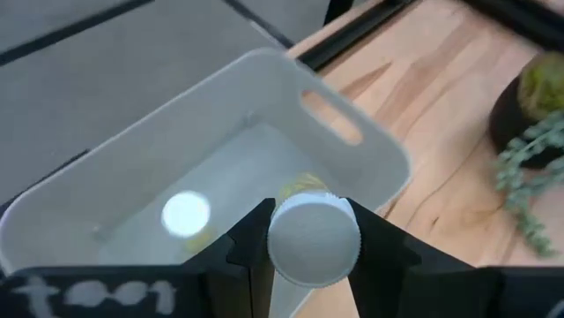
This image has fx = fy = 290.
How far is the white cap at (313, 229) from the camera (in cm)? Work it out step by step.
Physical size ≈ 2.6 cm
Endpoints: (313, 193), (313, 287)
Size in pixels = 287 - 193 = 94 px
Distance from the camera = focal length * physical size / size in pixels = 290 * 2.6 / 94 = 8.0 cm
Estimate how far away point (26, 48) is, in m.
1.251
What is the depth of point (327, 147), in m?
0.235
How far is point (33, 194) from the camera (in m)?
0.137
